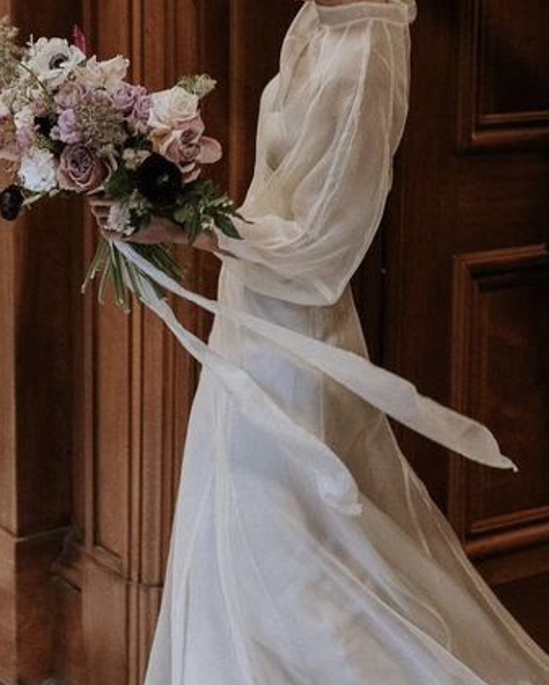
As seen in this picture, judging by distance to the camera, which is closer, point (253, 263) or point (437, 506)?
point (253, 263)

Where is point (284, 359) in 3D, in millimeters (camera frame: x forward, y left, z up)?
(2918, -16, -27)

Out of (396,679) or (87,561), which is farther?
(87,561)

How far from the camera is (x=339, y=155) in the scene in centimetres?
275

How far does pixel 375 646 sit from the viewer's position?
294 cm

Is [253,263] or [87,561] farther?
[87,561]

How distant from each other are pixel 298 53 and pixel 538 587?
4.41 feet

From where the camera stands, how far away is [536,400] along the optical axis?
11.7 ft

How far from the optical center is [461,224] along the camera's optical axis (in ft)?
11.1

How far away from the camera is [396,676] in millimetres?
2949

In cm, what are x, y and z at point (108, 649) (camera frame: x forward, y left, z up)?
(341, 30, -56)

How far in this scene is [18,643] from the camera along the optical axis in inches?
141

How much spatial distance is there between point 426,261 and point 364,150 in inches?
24.0

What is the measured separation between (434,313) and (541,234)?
30 cm

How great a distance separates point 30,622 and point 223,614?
0.79 meters

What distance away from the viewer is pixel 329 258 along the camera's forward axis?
9.20ft

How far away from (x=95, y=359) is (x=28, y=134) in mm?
859

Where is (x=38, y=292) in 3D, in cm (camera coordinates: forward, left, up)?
(347, 45, 10)

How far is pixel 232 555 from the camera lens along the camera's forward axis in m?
2.88

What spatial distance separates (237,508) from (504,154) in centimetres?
94

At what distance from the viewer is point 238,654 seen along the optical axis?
113 inches
